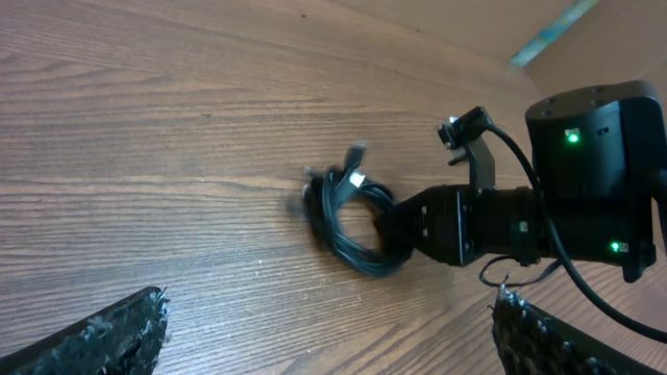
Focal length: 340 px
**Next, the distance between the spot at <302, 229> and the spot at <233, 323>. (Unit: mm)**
Around 104mm.

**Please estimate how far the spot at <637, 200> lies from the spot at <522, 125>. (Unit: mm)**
Roughly 586mm.

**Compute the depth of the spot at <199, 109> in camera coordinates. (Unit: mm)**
Approximately 336mm.

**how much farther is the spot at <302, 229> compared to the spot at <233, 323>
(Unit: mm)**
Depth difference is 72mm.

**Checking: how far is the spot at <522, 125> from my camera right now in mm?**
Depth: 741mm.

